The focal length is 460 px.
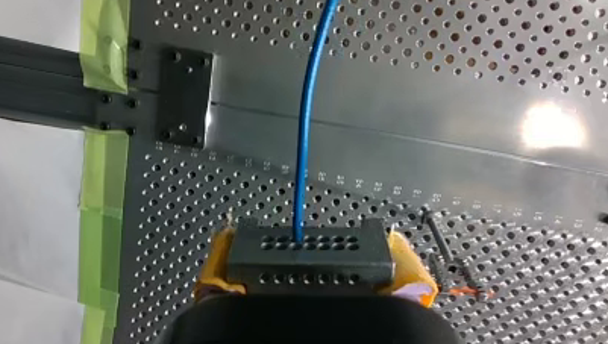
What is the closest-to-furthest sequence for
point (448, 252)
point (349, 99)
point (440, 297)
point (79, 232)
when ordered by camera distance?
point (448, 252) < point (349, 99) < point (440, 297) < point (79, 232)

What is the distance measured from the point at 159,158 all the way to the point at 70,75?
0.131 meters

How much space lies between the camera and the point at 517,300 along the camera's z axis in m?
0.479

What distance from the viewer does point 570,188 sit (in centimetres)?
44.8

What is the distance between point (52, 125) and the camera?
0.512 m

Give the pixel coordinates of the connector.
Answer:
(311, 250)

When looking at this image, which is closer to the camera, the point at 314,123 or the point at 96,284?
the point at 314,123

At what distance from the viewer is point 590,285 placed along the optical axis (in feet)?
1.529

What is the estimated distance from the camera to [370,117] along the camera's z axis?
0.459m

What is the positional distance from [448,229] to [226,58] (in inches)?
11.30

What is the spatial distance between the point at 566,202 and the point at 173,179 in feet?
1.327

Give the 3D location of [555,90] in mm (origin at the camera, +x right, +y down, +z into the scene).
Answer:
(236, -77, 431)

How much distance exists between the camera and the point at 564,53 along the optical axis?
16.83 inches

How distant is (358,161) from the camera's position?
470mm

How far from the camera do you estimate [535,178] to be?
0.450 m

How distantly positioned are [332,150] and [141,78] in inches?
8.39

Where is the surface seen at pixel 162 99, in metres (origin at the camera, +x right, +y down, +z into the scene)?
(-0.147, -0.076, 0.479)

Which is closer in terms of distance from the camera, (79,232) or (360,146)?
(360,146)
